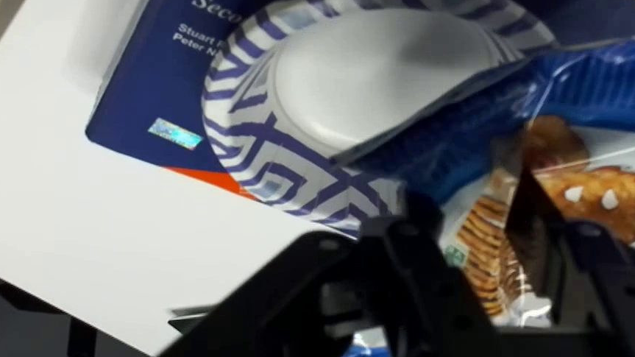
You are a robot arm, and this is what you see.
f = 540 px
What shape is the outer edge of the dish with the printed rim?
Its outer edge is round.
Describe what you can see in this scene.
A dark blue book lies on a white surface, with a white dish that has a blue geometric pattern on its rim resting on top. A shiny blue food packet with pictures of brown baked-looking food covers part of the dish on the right. Black gripper parts reach in from the bottom of the view.
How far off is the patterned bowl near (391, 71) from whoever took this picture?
8.8 in
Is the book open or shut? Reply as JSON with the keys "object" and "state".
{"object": "book", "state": "shut"}
